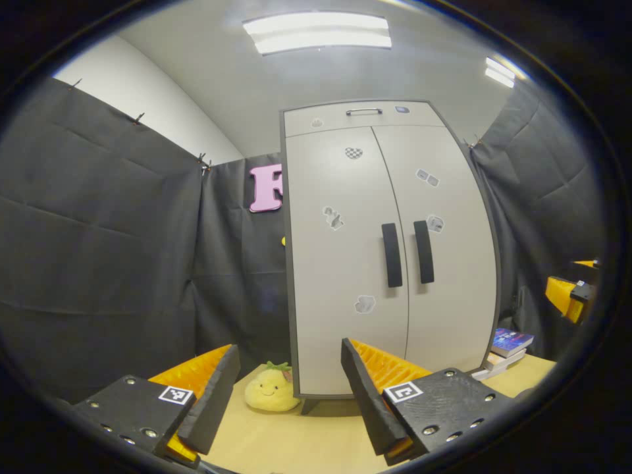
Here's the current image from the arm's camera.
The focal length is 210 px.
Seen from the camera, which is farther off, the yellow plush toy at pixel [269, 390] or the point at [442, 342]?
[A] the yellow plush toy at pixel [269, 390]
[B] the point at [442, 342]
A

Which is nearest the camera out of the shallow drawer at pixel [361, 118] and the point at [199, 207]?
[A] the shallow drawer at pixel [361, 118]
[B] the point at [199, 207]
A

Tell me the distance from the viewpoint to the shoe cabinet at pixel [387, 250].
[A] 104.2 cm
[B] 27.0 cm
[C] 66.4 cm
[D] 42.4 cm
D

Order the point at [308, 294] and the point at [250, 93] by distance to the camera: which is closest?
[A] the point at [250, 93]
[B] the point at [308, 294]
B

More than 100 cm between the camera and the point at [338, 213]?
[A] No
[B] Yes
A

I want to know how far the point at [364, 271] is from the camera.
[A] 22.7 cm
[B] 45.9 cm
B

